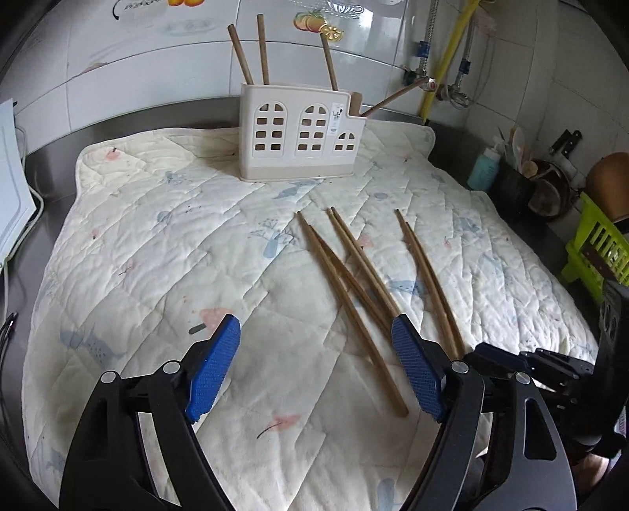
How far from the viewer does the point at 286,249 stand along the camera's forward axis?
0.241m

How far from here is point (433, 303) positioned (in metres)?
0.219

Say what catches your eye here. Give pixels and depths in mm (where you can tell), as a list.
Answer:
- green rack (597,244)
- quilted cloth (157,256): 205 mm
- teal bottle (483,169): 473 mm
- white house-shaped utensil holder (298,134): 308 mm
- steel counter (51,189)

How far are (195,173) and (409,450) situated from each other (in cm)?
42.4

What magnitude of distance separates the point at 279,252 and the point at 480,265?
25.8cm

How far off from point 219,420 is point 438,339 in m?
0.186

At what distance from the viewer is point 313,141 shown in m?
0.325

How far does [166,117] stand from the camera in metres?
0.298

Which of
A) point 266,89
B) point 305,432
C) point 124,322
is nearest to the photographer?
point 305,432

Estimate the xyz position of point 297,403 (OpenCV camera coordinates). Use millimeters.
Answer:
(-13, 98, 137)

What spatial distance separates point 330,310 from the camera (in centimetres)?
19.7

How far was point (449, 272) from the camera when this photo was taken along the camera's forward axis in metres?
0.254

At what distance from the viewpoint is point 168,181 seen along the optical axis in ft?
1.009

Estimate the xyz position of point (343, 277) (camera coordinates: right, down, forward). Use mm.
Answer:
(24, 22, 225)

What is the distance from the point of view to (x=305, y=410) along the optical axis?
0.440 ft

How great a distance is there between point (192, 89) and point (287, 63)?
0.174m

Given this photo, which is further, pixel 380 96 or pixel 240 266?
pixel 380 96

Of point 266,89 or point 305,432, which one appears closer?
point 305,432
